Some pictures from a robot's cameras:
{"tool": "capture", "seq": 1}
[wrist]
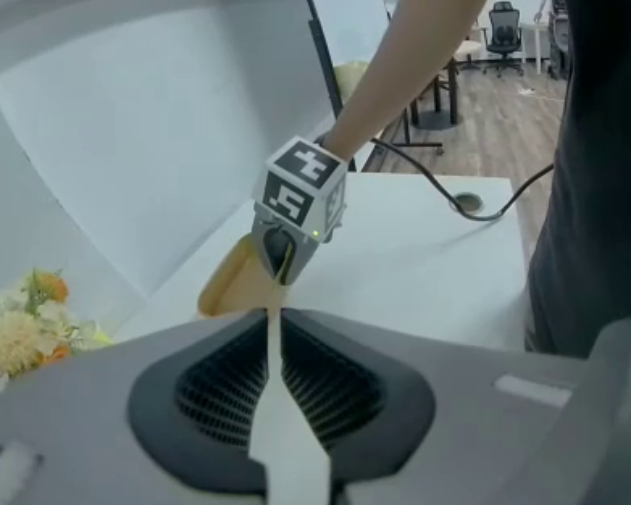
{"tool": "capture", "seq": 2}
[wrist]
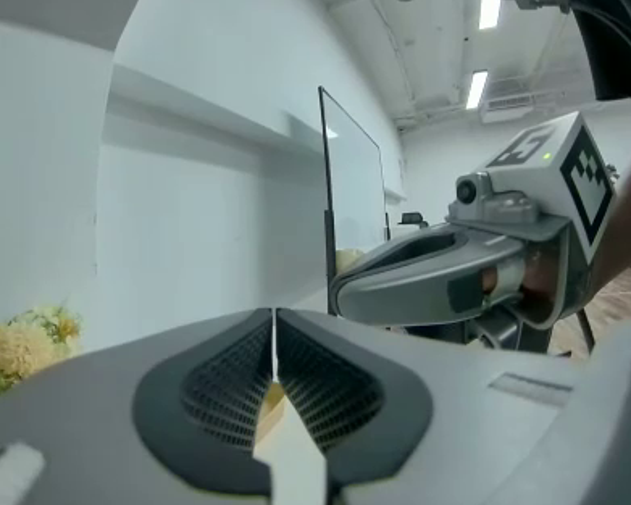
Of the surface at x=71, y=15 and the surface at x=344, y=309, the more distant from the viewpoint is the surface at x=71, y=15.
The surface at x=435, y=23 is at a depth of 162.2 cm.
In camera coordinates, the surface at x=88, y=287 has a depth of 34.2 cm.
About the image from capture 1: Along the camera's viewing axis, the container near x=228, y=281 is 37.6 cm out.
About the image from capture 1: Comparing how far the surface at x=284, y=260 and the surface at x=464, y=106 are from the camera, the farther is the surface at x=464, y=106.
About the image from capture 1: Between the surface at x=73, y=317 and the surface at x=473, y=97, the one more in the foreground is the surface at x=73, y=317.
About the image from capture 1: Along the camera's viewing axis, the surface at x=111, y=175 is 45.5 cm out.
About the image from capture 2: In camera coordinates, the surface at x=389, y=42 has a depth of 187.2 cm.
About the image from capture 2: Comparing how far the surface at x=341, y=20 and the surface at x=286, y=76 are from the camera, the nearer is the surface at x=286, y=76.
